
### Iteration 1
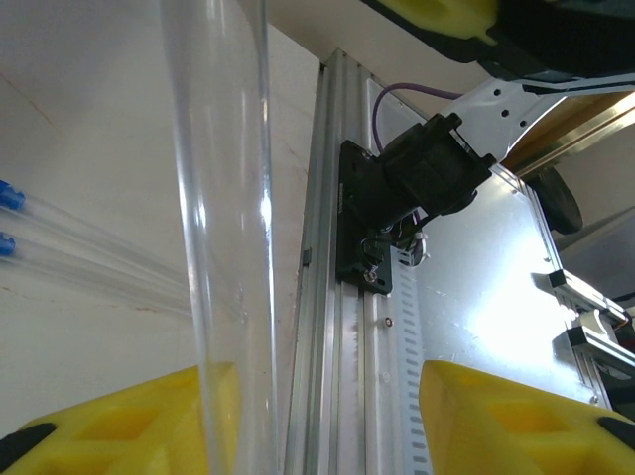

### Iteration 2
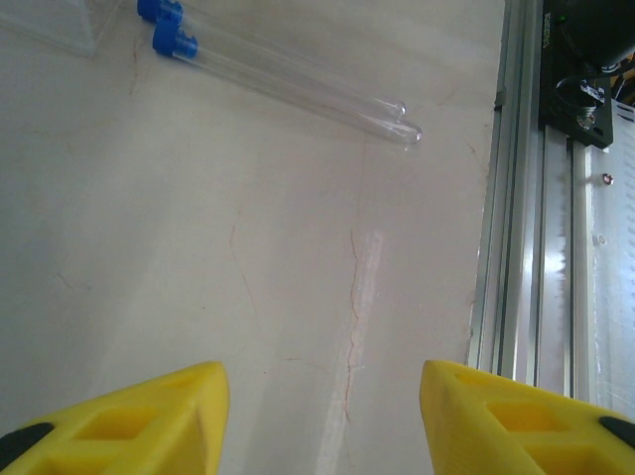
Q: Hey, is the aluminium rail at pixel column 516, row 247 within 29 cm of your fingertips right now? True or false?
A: True.
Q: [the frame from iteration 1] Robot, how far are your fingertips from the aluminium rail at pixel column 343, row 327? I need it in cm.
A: 27.4
